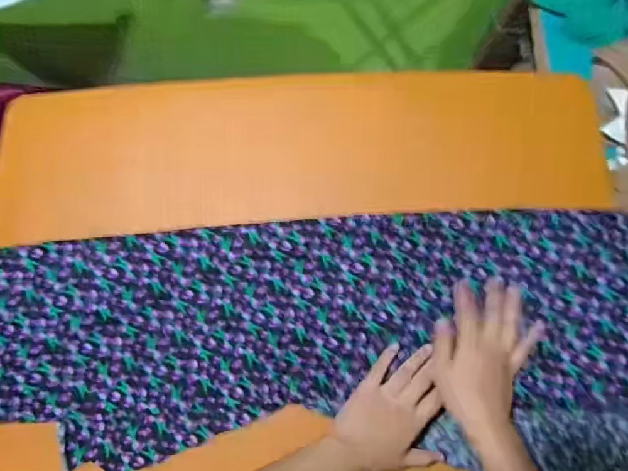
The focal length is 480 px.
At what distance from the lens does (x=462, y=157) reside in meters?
0.791

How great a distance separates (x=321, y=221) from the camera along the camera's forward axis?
555mm

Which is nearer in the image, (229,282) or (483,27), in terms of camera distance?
(229,282)

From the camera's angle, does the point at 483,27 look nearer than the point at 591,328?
No

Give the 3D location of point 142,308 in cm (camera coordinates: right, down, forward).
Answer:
(-19.8, 8.5, 53.4)

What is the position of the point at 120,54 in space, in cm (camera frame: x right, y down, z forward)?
(-43.8, -40.3, 107.7)

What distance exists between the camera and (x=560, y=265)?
55.2 cm

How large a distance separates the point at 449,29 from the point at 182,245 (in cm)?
82.8

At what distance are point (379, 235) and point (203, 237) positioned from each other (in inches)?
8.02

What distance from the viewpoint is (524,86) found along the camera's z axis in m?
0.718

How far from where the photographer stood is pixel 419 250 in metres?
0.566

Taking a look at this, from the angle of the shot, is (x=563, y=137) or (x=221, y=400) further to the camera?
(x=563, y=137)

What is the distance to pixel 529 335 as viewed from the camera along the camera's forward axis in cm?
51.1

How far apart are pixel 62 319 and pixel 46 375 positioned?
0.063 m

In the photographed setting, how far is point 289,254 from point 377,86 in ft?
1.250

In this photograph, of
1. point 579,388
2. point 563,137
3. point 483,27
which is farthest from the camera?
point 483,27

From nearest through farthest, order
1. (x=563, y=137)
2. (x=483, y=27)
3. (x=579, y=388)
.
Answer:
1. (x=579, y=388)
2. (x=563, y=137)
3. (x=483, y=27)

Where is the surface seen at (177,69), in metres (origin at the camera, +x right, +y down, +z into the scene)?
(-0.313, -0.373, 1.092)

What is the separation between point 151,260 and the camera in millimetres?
543

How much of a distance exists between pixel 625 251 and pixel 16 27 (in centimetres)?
121.2

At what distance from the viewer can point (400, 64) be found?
4.010 feet

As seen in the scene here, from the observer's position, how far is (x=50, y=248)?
0.532 metres

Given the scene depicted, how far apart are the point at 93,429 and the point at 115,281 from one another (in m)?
0.170
